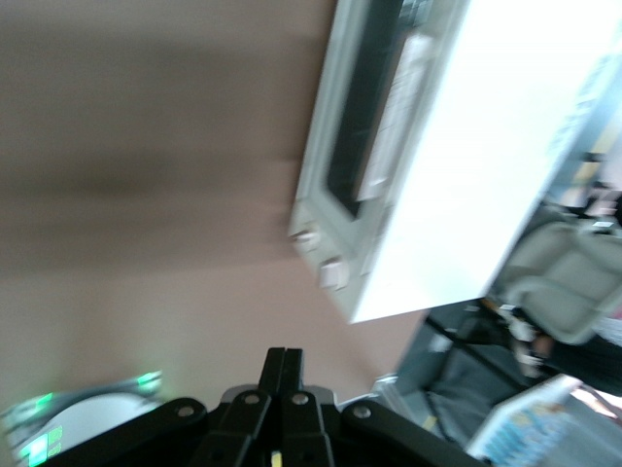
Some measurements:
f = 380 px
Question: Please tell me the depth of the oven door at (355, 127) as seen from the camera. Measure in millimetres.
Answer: 376

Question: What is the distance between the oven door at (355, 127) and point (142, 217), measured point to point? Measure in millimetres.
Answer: 272

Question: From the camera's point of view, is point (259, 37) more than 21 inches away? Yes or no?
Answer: no

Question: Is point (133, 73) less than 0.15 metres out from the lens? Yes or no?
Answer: no

